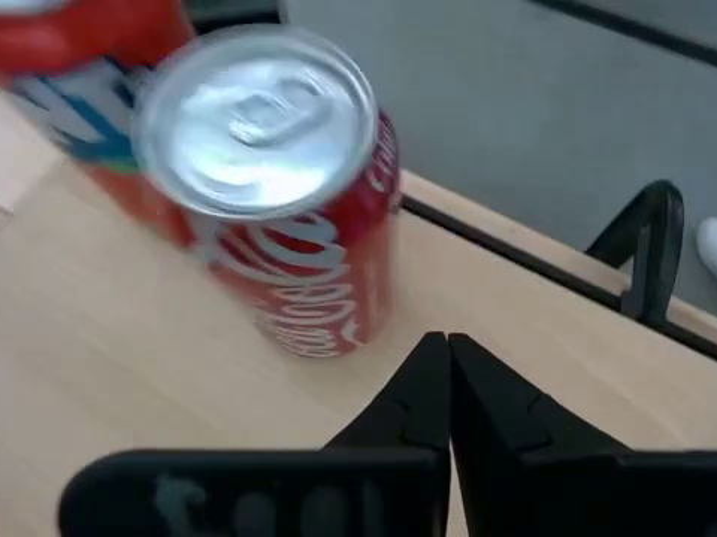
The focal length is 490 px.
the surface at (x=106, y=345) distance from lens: 8.9 in
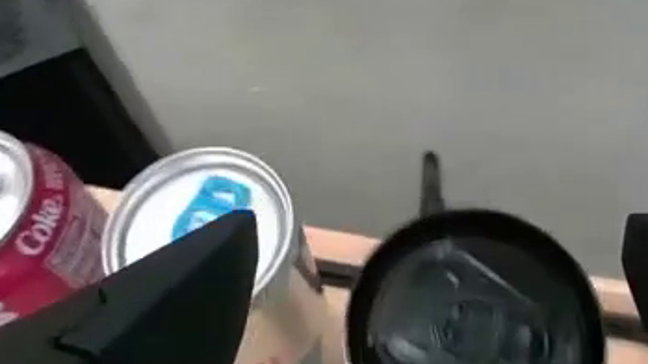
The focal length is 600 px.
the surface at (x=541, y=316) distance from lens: 4.8 in
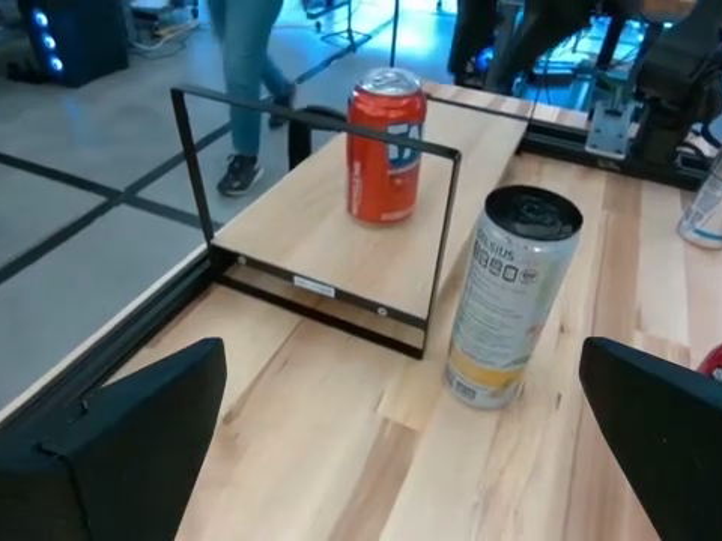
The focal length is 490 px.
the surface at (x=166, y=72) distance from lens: 120.4 in
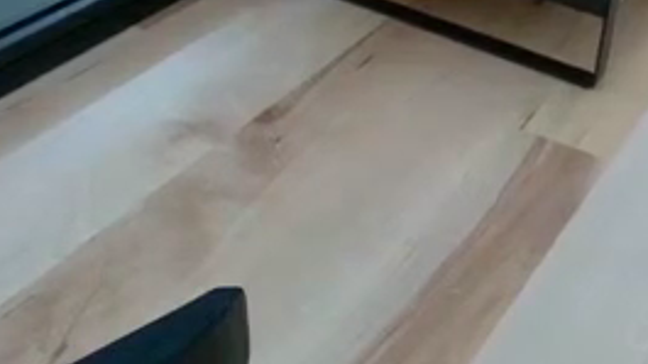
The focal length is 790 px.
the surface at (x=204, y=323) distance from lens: 3.7 in
